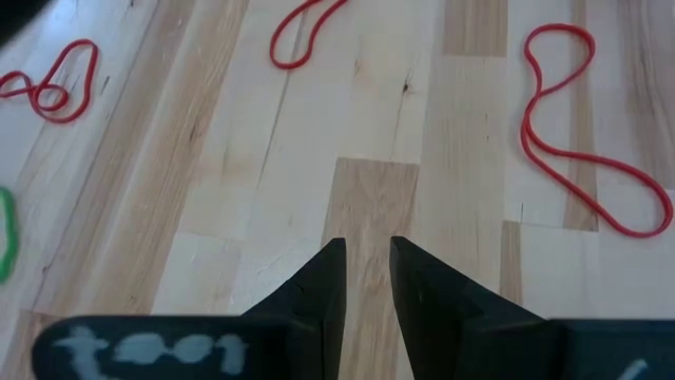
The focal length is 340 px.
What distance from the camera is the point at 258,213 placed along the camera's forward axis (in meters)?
0.194

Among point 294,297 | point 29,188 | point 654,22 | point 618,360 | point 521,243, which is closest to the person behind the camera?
point 618,360

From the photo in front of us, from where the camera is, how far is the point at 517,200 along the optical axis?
0.173m

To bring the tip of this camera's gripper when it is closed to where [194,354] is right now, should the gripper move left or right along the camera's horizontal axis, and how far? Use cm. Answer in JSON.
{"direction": "left", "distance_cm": 2.5}

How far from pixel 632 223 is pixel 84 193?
309 millimetres

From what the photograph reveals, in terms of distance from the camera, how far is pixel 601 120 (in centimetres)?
17.9

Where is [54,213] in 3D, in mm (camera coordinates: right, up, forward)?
(-183, -13, 217)

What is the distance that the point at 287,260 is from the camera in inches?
7.19

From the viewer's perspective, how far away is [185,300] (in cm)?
18.5

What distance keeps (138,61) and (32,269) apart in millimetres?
154

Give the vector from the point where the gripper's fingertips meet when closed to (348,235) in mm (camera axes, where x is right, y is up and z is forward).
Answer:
(-5, -3, 72)

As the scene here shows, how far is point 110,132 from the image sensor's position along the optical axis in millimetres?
231

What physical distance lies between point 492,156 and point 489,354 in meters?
0.152

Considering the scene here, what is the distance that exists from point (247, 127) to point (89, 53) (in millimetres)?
157

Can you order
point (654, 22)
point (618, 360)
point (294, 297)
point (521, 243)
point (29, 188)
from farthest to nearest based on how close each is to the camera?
1. point (29, 188)
2. point (654, 22)
3. point (521, 243)
4. point (294, 297)
5. point (618, 360)

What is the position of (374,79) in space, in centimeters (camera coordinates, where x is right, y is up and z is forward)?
(2.2, 7.0, 21.0)

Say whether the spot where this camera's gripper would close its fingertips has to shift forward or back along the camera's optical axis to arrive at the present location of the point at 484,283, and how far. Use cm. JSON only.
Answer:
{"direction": "forward", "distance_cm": 5.4}

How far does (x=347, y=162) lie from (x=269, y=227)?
57 mm

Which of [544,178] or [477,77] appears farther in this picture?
[477,77]

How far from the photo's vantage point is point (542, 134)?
0.596 feet

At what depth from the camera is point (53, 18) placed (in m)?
0.280

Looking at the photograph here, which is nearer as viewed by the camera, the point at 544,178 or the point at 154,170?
the point at 544,178

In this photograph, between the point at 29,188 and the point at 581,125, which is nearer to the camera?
the point at 581,125

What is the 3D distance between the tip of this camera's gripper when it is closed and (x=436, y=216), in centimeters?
7.9

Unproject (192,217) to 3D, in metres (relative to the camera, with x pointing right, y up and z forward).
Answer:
(-0.086, -0.014, 0.200)

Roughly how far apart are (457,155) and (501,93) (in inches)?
1.83

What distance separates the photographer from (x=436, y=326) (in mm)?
69
